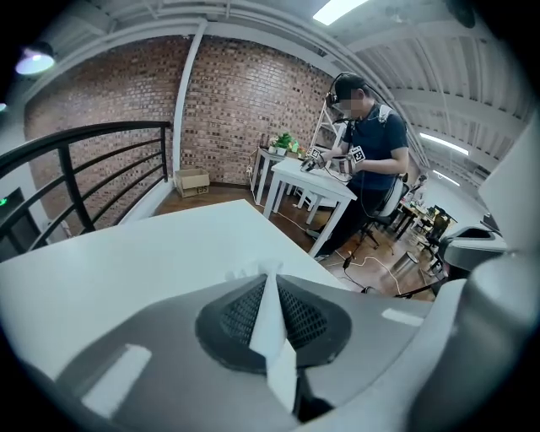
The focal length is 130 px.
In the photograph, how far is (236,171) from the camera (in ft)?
6.627

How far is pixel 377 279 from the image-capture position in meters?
1.095

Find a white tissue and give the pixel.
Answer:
[272,330]

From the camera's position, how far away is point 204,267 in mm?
159

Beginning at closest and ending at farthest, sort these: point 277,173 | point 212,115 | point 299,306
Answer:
point 299,306 → point 277,173 → point 212,115

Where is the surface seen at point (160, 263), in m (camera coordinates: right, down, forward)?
(-0.150, 0.071, 0.140)

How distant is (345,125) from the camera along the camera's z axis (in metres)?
1.346

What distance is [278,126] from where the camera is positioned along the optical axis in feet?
5.779

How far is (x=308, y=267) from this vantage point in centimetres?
20.3

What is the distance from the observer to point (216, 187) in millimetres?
2005

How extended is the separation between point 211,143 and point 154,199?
1.106 metres

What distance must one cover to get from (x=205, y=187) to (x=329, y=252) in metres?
1.792

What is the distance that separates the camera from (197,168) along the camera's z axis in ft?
5.909

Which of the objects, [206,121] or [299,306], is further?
[206,121]

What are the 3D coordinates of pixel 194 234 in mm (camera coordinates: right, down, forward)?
(-128, 38, 201)

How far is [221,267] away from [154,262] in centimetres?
9.8

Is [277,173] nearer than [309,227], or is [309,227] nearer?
[277,173]

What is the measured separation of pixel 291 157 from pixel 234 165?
91.7 centimetres
